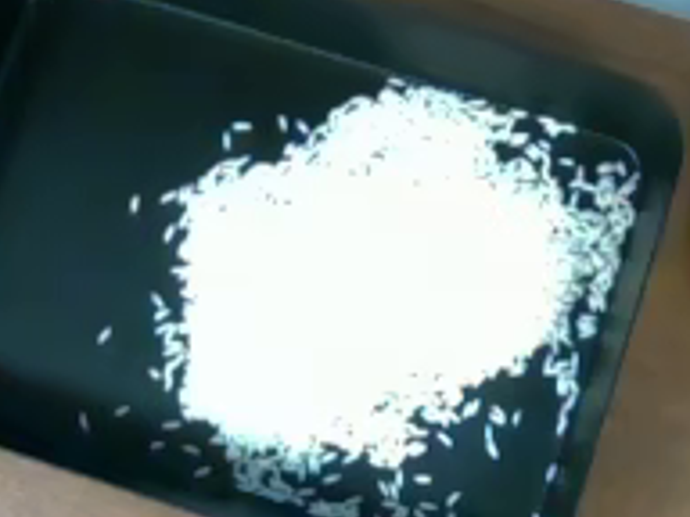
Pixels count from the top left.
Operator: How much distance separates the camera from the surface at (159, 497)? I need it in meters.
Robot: 0.426 m
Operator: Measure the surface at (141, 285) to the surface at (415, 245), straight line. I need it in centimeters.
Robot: 10.3 cm
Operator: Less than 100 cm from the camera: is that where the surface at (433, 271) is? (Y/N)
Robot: Y
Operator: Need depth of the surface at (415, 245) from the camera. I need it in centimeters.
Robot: 43.4 cm
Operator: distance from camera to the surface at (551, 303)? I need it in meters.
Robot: 0.422 m
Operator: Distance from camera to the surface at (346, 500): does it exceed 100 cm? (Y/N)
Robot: N
